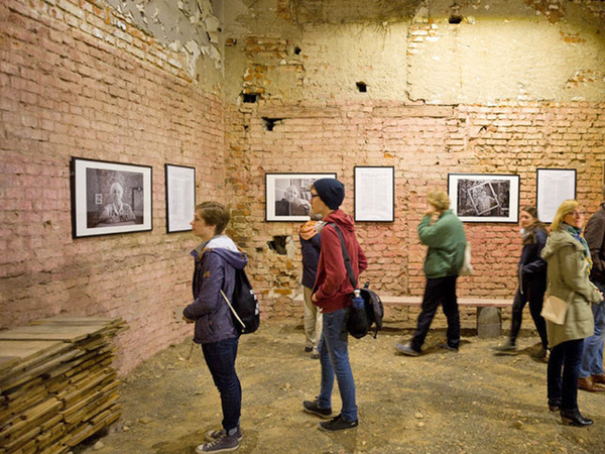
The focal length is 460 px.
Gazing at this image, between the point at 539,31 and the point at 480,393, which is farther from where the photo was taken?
the point at 539,31

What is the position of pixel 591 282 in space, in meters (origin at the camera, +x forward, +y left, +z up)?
(3.94, -2.50, -0.48)

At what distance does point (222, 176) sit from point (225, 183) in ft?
0.42

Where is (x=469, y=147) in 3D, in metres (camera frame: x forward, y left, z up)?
(6.89, -2.53, 1.20)

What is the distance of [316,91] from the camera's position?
275 inches

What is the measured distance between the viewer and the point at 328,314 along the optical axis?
338cm

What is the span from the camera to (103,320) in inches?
140

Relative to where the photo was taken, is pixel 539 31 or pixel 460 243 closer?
pixel 460 243

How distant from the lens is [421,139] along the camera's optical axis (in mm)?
6895

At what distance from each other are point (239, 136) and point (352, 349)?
3.60 metres

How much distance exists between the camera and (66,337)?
3.05m

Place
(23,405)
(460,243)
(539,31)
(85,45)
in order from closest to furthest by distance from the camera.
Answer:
(23,405) < (85,45) < (460,243) < (539,31)

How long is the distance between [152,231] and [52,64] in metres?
2.09

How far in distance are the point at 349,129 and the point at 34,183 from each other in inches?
178

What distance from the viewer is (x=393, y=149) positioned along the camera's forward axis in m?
6.92

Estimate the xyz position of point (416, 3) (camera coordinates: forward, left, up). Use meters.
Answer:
(6.86, -1.72, 3.37)

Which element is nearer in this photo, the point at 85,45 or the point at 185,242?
the point at 85,45

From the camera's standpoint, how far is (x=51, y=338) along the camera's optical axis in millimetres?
3037

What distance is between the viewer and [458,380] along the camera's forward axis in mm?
4746

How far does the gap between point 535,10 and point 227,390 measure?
696 centimetres

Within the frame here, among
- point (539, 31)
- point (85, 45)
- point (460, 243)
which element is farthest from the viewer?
point (539, 31)

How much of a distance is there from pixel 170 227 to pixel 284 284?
2173mm

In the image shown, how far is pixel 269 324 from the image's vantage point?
7031mm
